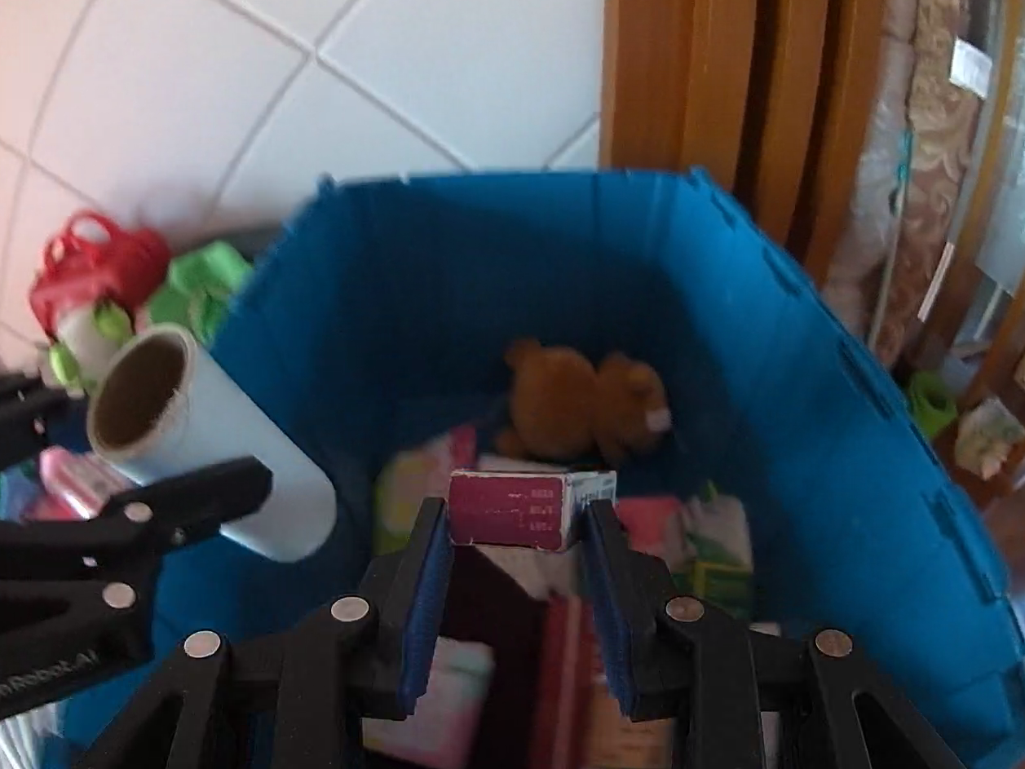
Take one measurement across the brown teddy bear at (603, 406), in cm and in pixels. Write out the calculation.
True span ≈ 17.3 cm
Endpoints: (509, 397), (670, 413)
Span in the image = √((670 − 509)² + (413 − 397)²) = 162 px
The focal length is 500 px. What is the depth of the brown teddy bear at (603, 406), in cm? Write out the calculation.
Distance = focal length × true span ÷ span in the image = 500 × 17.3 ÷ 162 = 53.4 cm
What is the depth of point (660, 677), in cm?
6.3
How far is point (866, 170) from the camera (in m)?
0.697
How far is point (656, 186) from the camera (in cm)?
49.1
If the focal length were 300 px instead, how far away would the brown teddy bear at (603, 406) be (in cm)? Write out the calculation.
Distance = focal length × true span ÷ span in the image = 300 × 17.3 ÷ 162 = 32.0 cm
